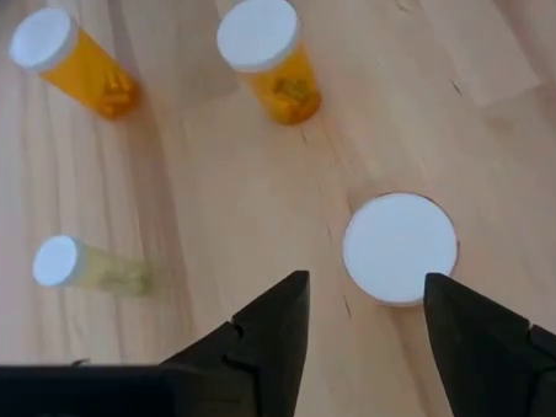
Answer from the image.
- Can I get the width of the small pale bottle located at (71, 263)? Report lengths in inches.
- About 0.9in across.
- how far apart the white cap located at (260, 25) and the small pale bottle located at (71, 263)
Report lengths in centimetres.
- Close to 15.4cm.
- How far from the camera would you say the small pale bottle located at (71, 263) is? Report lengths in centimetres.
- The camera is 19.5cm from the small pale bottle located at (71, 263).
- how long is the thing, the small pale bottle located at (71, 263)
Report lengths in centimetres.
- I'd say 6.3cm.
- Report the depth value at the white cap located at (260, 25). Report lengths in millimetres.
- That's 209mm.
